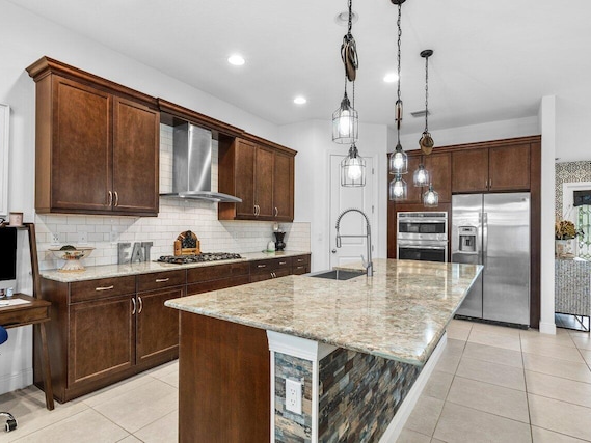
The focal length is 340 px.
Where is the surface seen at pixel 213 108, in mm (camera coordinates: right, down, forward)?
(-1063, -1464, 4405)

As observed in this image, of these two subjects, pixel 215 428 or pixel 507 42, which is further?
pixel 507 42

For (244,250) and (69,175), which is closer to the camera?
(69,175)

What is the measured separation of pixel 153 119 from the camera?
10.9 ft

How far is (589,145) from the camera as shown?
651 centimetres

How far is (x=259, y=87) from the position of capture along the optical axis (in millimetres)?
4127

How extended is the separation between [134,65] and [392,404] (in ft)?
12.4

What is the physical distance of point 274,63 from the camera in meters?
3.51

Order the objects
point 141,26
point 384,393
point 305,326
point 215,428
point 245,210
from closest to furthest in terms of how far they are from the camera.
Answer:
point 305,326, point 215,428, point 384,393, point 141,26, point 245,210

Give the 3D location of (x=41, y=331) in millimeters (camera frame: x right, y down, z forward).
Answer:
(-1772, 767, 2364)

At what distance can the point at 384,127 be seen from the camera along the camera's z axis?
18.0ft

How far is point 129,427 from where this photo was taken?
7.20 ft

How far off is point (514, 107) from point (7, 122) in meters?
5.59

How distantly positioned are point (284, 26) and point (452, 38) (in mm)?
1475

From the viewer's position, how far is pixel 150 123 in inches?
130

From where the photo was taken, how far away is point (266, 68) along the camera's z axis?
11.9 ft

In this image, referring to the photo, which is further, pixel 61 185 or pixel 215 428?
pixel 61 185

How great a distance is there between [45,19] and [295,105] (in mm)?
2813

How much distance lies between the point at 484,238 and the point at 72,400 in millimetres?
4892

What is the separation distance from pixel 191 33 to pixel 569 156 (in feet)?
26.5

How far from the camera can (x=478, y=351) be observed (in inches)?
143

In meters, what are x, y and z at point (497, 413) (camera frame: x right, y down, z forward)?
(1.43, 1.37, 2.43)

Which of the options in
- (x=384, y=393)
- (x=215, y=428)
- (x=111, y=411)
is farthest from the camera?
(x=111, y=411)
